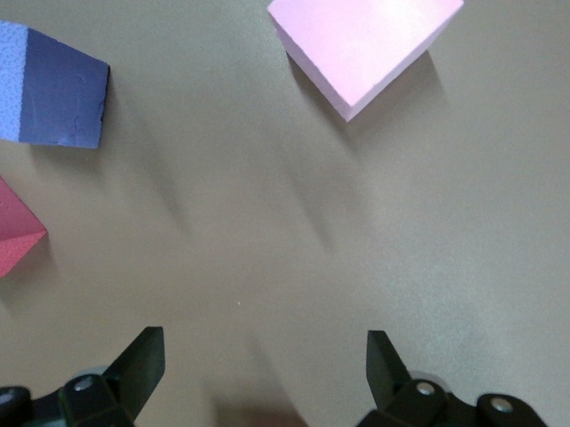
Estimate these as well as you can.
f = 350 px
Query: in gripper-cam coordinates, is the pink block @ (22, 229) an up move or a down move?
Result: Up.
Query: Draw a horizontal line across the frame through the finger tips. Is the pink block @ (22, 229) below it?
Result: No.
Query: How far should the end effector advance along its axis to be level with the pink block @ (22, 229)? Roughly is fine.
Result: Around 3in to go.
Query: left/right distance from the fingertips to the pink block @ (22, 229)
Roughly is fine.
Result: 7in to the left or so.
